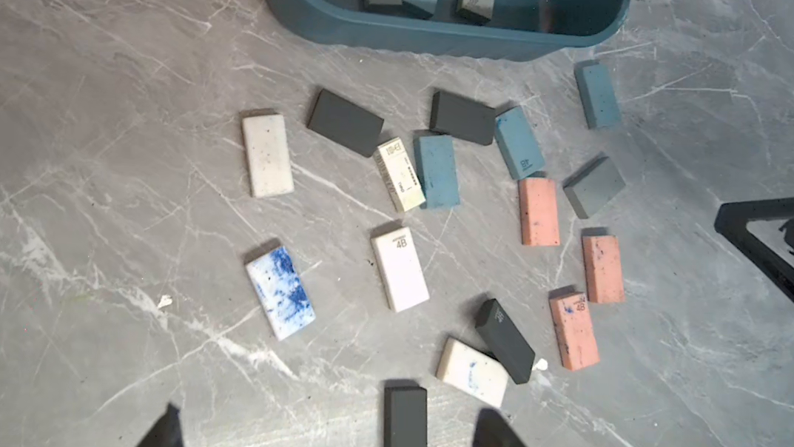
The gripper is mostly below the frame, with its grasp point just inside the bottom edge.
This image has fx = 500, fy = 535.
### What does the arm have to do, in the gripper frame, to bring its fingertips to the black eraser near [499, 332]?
105mm right, 146mm down, 170mm forward

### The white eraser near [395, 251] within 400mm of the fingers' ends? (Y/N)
Y

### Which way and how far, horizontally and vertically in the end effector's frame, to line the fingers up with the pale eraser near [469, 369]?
85mm right, 162mm down

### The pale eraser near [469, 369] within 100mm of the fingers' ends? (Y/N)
N

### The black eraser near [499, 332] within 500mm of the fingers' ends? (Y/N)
Y

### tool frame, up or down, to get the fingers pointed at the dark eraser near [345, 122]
down

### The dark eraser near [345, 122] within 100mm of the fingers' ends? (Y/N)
N

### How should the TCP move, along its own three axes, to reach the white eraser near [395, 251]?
38mm right, 99mm down, 186mm forward

